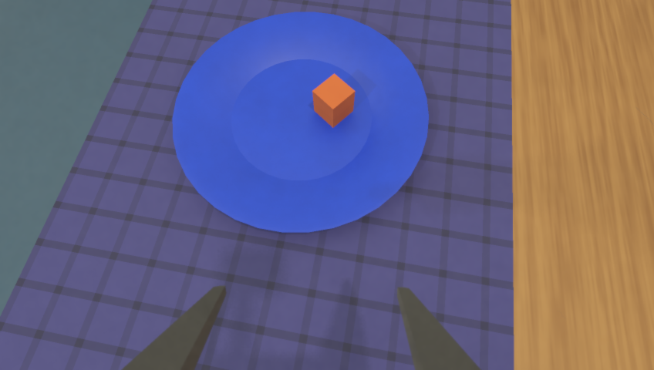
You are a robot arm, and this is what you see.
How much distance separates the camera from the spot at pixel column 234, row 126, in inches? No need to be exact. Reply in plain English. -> In this image, the depth of the spot at pixel column 234, row 126 is roughly 12 inches.
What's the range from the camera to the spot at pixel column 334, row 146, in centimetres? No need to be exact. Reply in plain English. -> The spot at pixel column 334, row 146 lies at roughly 29 centimetres from the camera.
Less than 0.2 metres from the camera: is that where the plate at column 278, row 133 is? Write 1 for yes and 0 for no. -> 0
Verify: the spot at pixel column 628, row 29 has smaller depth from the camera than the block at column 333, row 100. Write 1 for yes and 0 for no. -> 0
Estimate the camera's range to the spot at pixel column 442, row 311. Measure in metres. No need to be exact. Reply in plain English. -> From the lens, the spot at pixel column 442, row 311 is about 0.25 metres away.
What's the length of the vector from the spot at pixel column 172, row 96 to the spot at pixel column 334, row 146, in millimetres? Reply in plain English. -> A straight line from the spot at pixel column 172, row 96 to the spot at pixel column 334, row 146 would be 157 millimetres long.
